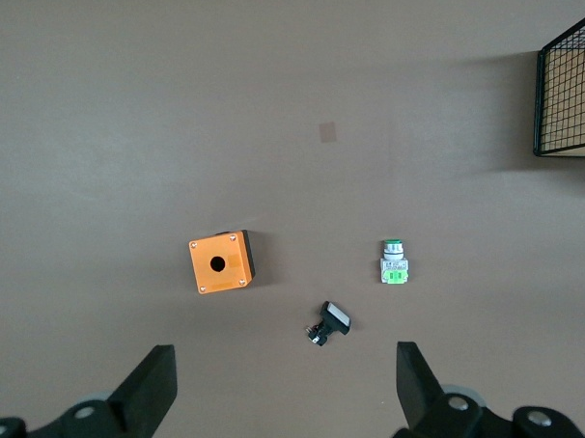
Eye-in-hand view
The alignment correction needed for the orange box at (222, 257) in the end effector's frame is 11.6cm left and 3.5cm down.
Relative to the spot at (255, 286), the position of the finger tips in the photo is lower.
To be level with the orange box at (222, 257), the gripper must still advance 36.1cm.
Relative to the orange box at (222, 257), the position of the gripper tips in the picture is lower.
